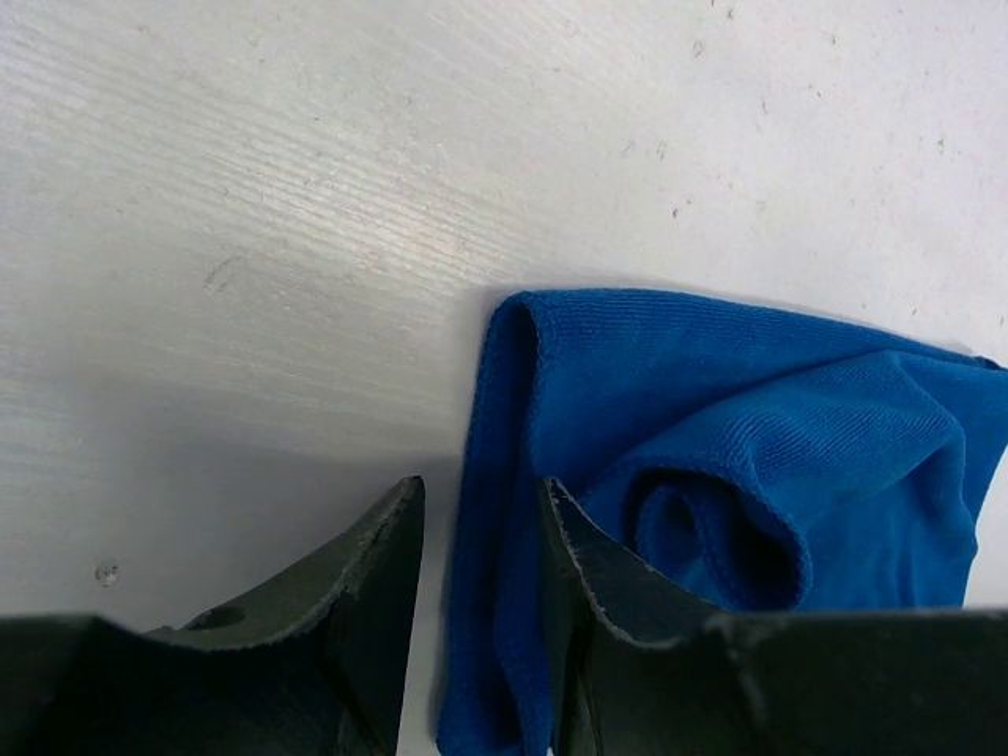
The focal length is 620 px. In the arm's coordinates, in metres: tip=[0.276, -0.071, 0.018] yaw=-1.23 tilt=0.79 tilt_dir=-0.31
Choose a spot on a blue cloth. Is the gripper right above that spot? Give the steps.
Blue cloth: at (789, 460)
Going straight down, the gripper lands at: (469, 476)
Gap right in the picture ≈ 0.083 m
Gap up in the picture ≈ -0.002 m
Picture right, in the arm's axes = (cos(yaw), sin(yaw)) = (cos(-1.23), sin(-1.23)) = (0.334, -0.942)
Picture up, in the arm's axes = (-sin(yaw), cos(yaw)) = (0.942, 0.334)
Move = gap right * picture right + gap up * picture up = 0.083 * (0.334, -0.942) + (-0.002) * (0.942, 0.334) = (0.026, -0.079) m
Goal = tip + move = (0.276, -0.071) + (0.026, -0.079) = (0.302, -0.150) m
Length of the move = sqrt(0.026^2 + (-0.079)^2) = 0.083 m
Lined up (within 0.02 m)? 0.083 >= 0.02, so no
